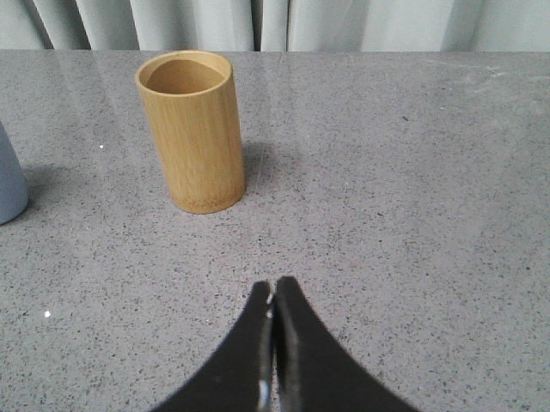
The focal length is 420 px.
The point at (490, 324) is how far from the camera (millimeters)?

315 mm

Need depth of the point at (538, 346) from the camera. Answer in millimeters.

302 mm

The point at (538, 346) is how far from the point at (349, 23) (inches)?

21 in

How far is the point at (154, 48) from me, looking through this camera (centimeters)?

69 cm

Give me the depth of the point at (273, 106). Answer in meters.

0.55 m

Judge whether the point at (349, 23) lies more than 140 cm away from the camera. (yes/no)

no

